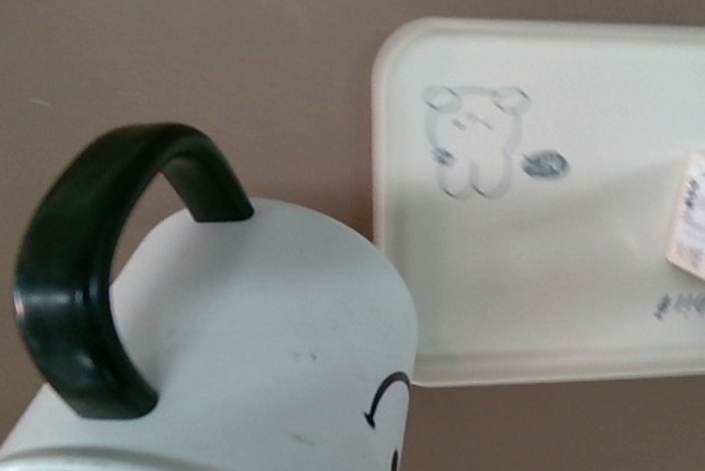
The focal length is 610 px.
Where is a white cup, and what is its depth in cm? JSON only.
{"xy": [217, 421], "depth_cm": 11.1}
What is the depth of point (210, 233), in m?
0.15
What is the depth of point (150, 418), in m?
0.11
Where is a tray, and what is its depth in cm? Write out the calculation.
Position in the image: (535, 140)
Edges: (622, 25), (622, 377)
Apparent size = 377 - 25 = 352 px
Real size ≈ 22.2 cm
Depth = focal length · real size / apparent size = 610 · 22.2 / 352 = 38.5 cm
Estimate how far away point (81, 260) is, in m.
0.09
